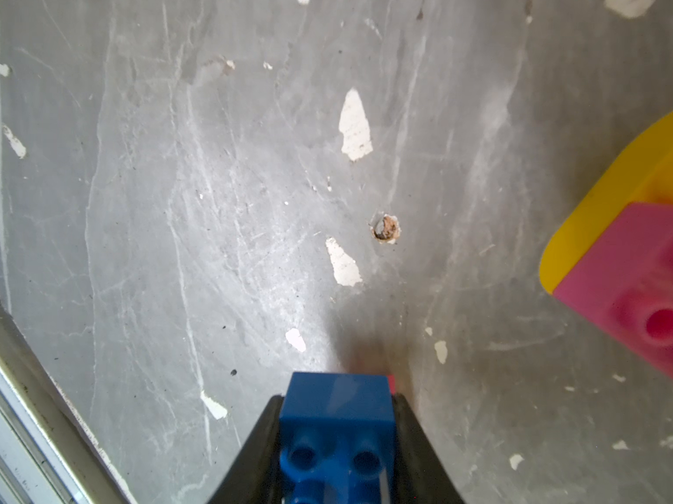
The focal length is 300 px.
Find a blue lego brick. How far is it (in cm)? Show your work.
Pixel: (335, 419)
Endpoints: (279, 438), (394, 438)
Size in pixels = 394 - 279 = 115 px
True size ≈ 3.0 cm
Depth = focal length · true size / size in pixels = 300 · 3.0 / 115 = 7.8 cm
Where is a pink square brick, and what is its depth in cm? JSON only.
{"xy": [653, 282], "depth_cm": 6.5}
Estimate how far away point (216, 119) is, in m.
0.11
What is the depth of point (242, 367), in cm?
13.4
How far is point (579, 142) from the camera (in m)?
0.10
